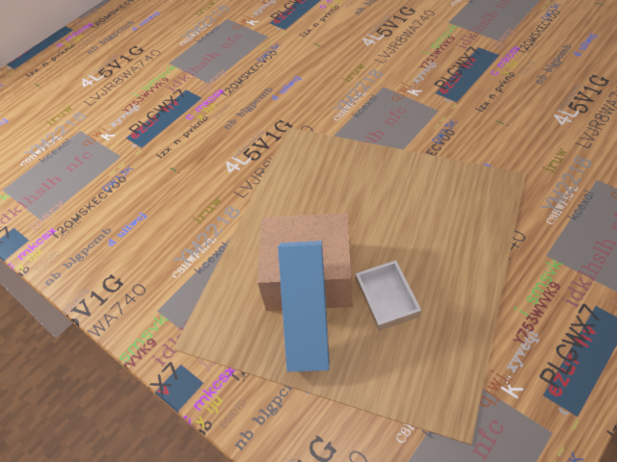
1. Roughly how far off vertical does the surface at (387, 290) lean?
90°
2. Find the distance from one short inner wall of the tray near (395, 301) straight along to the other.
0.07 m
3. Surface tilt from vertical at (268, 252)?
90°
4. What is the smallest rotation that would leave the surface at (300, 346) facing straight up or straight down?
44°
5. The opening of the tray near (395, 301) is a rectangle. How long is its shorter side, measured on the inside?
0.05 m
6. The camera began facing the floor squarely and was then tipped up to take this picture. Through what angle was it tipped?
36°
